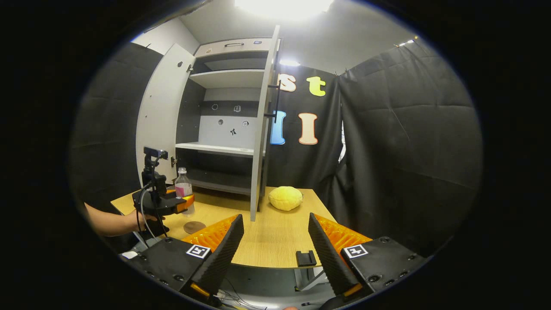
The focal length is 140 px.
Pixel (216,108) and the coaster located at (194,226) differ in depth, and the closer of them is the coaster located at (194,226).
Pixel (289,162) and pixel (206,87) differ in depth, and the closer of them is pixel (206,87).
Pixel (233,172) and pixel (323,111) differ in depth, and the closer of them is pixel (233,172).
Pixel (350,191) appears at a camera distance of 896 millimetres.
Pixel (236,136) has a depth from the camera of 805 millimetres.
Going straight from the coaster located at (194,226) to pixel (206,87) covers 891 millimetres.
